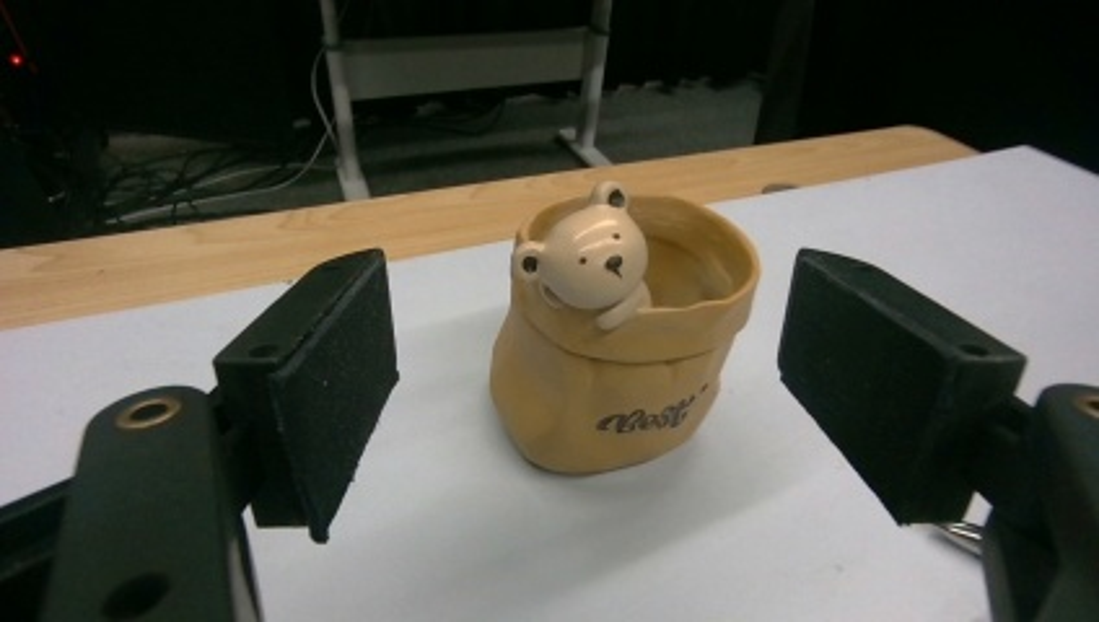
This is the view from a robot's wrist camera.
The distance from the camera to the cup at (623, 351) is 16.2 cm.
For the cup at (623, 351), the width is 7.1 cm.
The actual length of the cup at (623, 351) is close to 10.0 cm.
